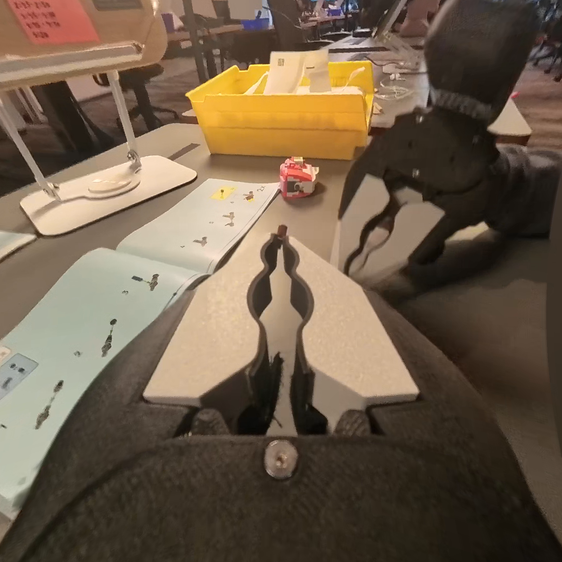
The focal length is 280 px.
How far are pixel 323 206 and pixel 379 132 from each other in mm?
305

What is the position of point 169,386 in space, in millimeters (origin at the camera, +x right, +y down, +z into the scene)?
(-26, 24, 68)

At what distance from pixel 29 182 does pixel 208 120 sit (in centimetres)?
254.6

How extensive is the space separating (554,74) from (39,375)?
5.653 meters

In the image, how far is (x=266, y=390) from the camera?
0.639ft

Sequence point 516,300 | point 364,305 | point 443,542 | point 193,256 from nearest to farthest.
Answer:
point 443,542 → point 364,305 → point 516,300 → point 193,256

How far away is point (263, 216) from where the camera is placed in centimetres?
35.5

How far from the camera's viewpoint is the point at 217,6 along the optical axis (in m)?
3.340

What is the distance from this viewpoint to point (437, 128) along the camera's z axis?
0.631ft

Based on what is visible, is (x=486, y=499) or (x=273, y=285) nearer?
(x=486, y=499)

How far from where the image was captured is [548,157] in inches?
9.12

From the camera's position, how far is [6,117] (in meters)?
0.315

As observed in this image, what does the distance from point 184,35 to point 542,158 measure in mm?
2606

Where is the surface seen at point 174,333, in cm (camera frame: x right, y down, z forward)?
(-3.0, 1.4, 8.1)

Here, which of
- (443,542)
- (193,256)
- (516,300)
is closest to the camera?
(443,542)

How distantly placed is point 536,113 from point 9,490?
13.014 ft

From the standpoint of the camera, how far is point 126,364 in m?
0.073

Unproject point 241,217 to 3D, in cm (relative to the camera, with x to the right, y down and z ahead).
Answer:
(-5.0, -8.2, 35.4)

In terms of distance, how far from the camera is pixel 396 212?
0.674 ft

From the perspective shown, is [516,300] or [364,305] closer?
[364,305]

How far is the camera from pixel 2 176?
2.298 m

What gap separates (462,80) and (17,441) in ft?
1.087
